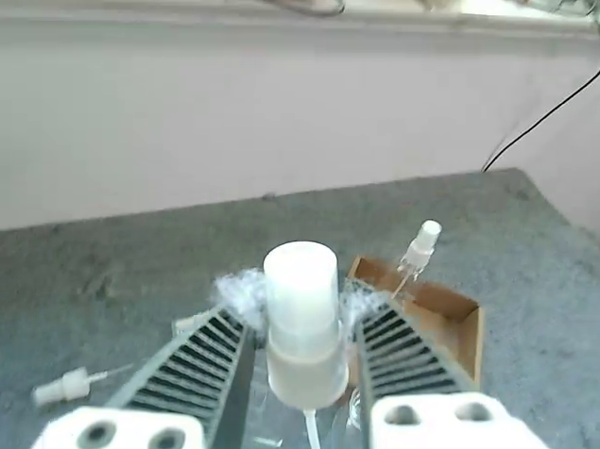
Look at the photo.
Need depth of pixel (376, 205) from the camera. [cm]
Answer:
62.8
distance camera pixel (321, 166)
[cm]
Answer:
59.5
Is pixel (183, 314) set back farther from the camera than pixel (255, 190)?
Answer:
no
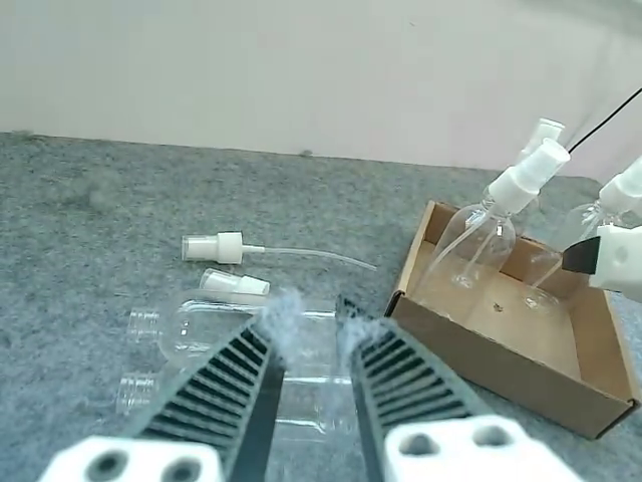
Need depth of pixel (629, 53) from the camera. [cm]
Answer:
58.2
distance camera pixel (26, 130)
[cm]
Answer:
40.0
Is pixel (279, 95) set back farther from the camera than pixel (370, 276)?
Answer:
yes
